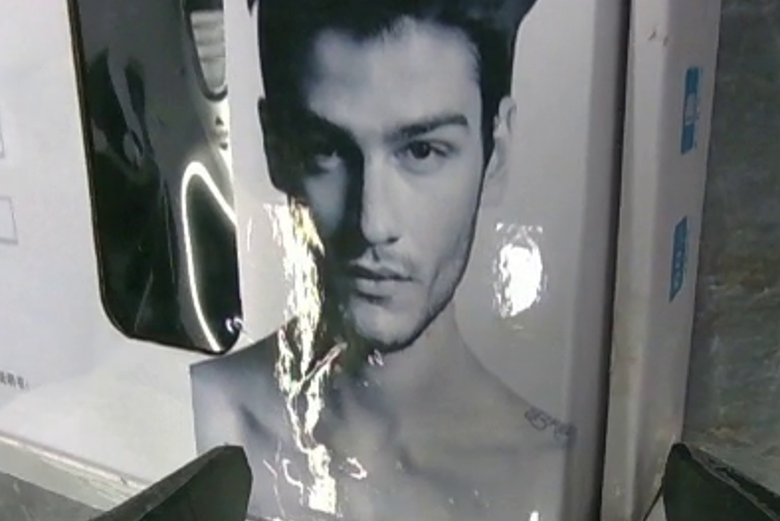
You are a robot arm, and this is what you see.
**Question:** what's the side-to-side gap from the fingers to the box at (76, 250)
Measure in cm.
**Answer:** left: 8.9

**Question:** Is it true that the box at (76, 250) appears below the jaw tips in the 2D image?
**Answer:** no

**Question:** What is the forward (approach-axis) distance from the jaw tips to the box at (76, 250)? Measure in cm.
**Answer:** 5.6

